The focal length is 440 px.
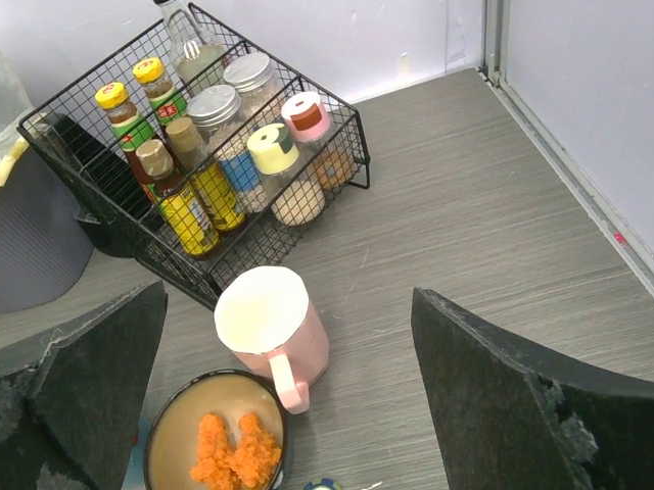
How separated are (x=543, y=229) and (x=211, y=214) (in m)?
0.36

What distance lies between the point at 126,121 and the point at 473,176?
16.06 inches

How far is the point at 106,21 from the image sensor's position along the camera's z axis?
60.5 cm

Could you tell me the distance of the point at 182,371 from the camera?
1.544 ft

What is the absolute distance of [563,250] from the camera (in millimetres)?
461

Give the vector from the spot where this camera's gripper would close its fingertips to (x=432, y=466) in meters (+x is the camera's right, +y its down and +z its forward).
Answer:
(0.099, 0.162, 0.213)

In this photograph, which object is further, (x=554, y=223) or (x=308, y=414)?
(x=554, y=223)

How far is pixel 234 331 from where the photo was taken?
0.35m

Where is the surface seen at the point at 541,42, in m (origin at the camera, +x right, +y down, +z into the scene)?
(0.268, -0.255, 0.573)

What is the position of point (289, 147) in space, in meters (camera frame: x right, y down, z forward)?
(-0.040, -0.102, 0.459)

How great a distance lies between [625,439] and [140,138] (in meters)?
0.50

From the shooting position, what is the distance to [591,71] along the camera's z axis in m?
0.49

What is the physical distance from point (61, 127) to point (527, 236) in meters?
0.54

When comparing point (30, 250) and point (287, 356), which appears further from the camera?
point (30, 250)

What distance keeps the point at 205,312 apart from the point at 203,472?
201 millimetres

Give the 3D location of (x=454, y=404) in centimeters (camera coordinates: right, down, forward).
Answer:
(3.2, 4.0, 11.3)

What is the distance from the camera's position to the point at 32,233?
1.750 feet

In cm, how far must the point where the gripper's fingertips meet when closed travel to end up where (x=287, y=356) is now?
21.0

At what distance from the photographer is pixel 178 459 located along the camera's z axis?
369mm

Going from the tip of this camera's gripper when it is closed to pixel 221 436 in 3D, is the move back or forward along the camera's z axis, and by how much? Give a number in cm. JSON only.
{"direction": "forward", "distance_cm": 23.1}

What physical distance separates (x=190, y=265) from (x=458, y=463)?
327 millimetres

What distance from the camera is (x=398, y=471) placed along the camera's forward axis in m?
0.36

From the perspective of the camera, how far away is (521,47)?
24.75 inches

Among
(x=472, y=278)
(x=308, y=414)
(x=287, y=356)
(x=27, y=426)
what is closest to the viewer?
(x=27, y=426)

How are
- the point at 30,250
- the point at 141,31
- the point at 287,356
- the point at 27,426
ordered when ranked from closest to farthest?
the point at 27,426, the point at 287,356, the point at 30,250, the point at 141,31

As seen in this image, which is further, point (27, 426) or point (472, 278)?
point (472, 278)

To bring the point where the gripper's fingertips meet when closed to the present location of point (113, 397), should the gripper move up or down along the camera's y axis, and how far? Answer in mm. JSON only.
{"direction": "down", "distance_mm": 21}
